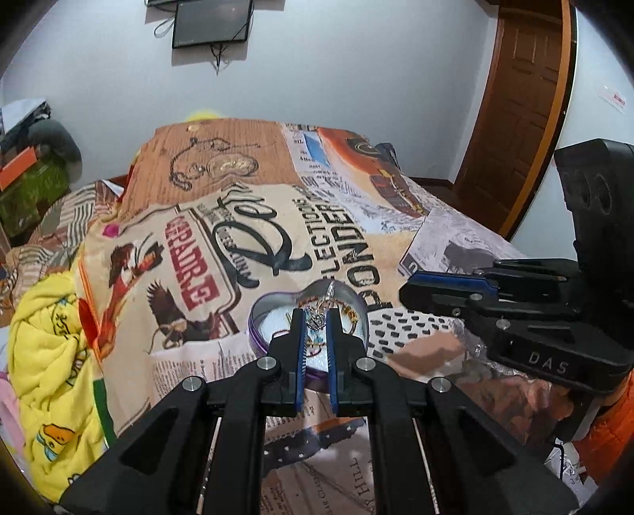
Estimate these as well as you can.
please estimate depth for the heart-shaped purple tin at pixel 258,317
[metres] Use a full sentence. In camera coordinates, the heart-shaped purple tin at pixel 258,317 has a depth of 0.191 m.
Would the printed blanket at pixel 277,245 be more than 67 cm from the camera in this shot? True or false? False.
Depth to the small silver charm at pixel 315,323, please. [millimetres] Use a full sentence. The small silver charm at pixel 315,323 sits 201 mm from the camera.
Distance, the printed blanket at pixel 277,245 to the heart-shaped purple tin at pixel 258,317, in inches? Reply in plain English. Straight-line distance, the printed blanket at pixel 277,245 to the heart-shaped purple tin at pixel 258,317: 4.4 in.
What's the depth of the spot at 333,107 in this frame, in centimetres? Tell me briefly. The spot at 333,107 sits 134.0 cm from the camera.
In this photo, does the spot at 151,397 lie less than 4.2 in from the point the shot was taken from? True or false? False.
